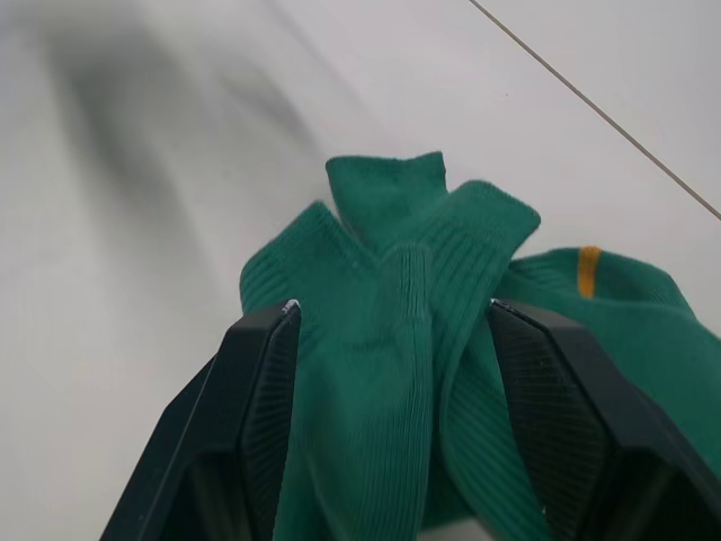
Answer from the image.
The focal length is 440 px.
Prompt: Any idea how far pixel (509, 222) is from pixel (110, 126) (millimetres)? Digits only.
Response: 177

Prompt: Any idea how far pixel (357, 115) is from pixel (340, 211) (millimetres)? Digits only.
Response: 74

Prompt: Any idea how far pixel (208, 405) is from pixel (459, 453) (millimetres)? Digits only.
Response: 59

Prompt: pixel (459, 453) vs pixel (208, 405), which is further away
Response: pixel (459, 453)

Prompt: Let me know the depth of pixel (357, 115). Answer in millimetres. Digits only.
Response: 213

